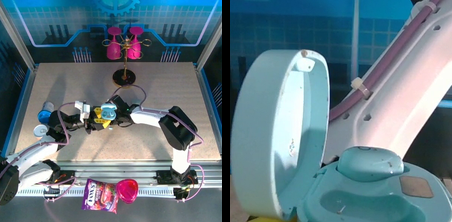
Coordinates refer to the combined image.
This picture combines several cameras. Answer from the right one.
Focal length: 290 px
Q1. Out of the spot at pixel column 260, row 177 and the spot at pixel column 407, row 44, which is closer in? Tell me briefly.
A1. the spot at pixel column 260, row 177

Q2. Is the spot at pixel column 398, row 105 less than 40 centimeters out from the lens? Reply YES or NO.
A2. YES

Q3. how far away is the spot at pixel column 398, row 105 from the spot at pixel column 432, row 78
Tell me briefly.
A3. Roughly 3.8 centimeters in a straight line.

